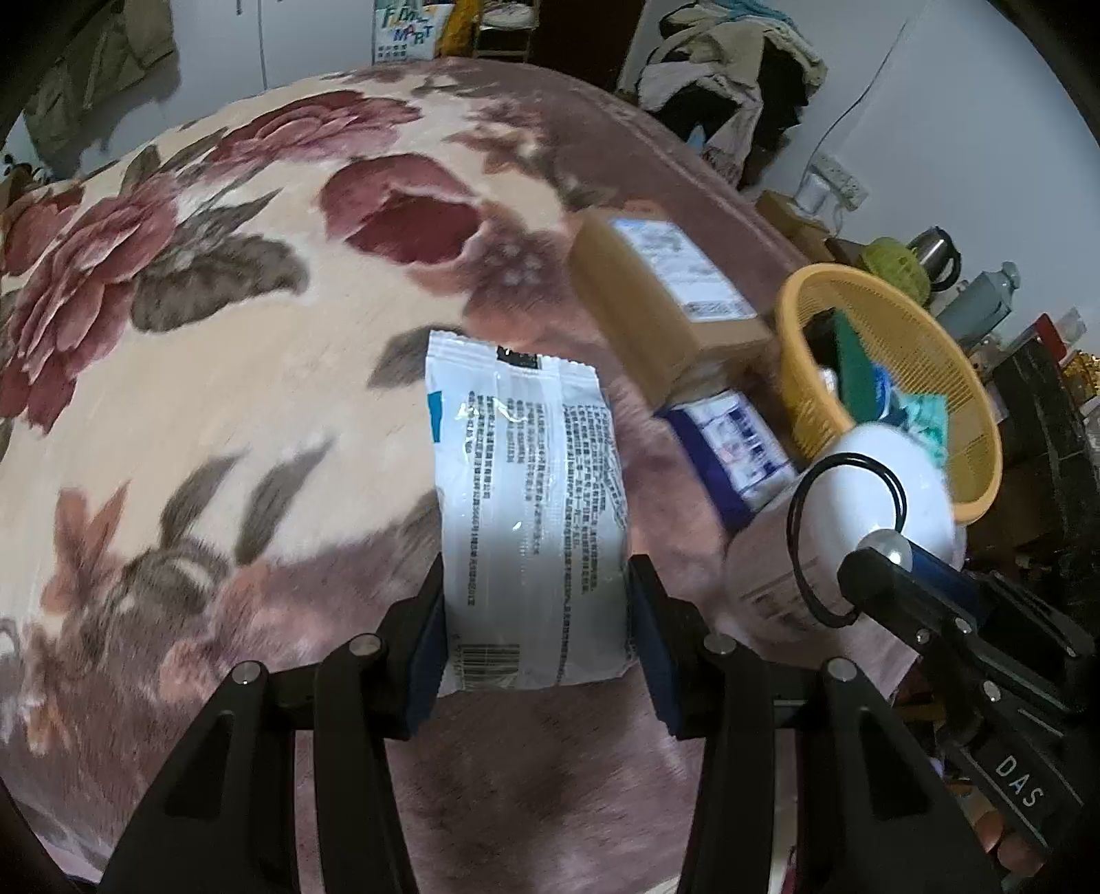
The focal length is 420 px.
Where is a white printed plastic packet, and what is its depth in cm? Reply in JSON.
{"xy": [526, 509], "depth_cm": 10.1}
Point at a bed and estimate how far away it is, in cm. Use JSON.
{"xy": [227, 386], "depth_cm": 26.3}
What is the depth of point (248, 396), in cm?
26.0
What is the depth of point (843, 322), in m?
0.300
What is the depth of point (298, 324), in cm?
29.0
